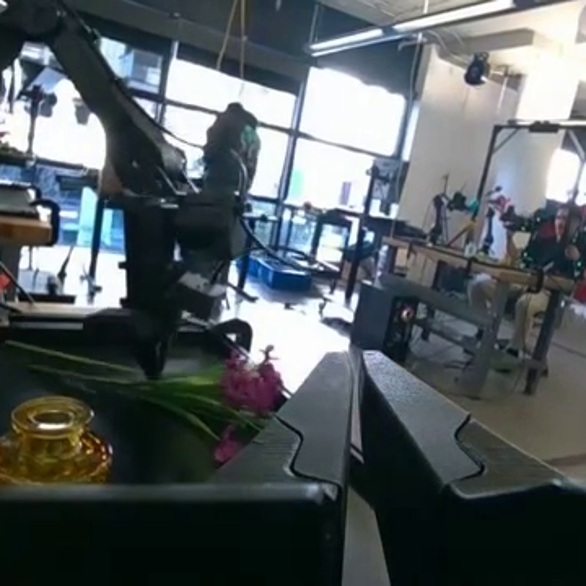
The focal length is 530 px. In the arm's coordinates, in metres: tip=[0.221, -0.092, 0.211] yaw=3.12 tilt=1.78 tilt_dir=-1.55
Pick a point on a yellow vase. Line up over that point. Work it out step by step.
Yellow vase: pixel (48, 453)
Going straight down, the gripper lands: below the image
Error right in the image ≈ -0.145 m
Error up in the image ≈ 0.196 m
Image right, in the arm's axes = (cos(yaw), sin(yaw)) = (cos(3.12), sin(3.12)) = (-1.000, 0.022)
Image up, in the arm's axes = (-sin(yaw), cos(yaw)) = (-0.022, -1.000)
Move = error right × image right + error up × image up = -0.145 × (-1.000, 0.022) + 0.196 × (-0.022, -1.000) = (0.141, -0.199) m
Target = tip + move = (0.221, -0.092) + (0.141, -0.199) = (0.362, -0.291) m
Distance to move = √(0.141² + (-0.199)²) = 0.244 m
Lined up before moving (within 0.02 m)? 0.244 ≥ 0.02, so no
